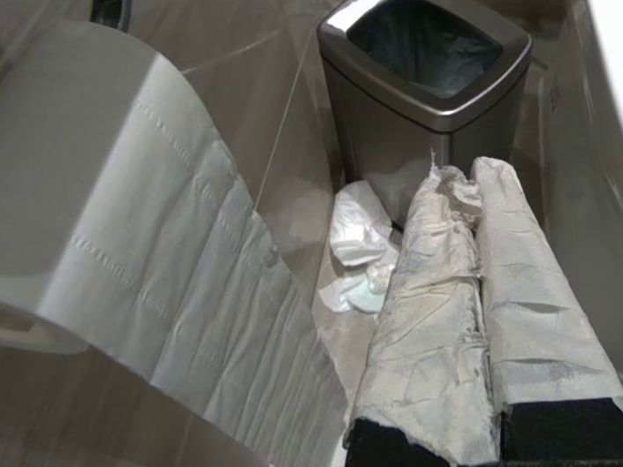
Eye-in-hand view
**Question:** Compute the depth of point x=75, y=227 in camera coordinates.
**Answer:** 19.3 centimeters

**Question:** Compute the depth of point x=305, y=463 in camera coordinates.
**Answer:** 55.3 centimeters

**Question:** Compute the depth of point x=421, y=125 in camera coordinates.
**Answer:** 62.9 centimeters

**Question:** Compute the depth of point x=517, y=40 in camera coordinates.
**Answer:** 63.1 centimeters

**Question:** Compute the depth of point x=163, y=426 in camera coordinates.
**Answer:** 45.9 centimeters

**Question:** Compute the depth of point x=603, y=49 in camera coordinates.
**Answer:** 44.6 centimeters

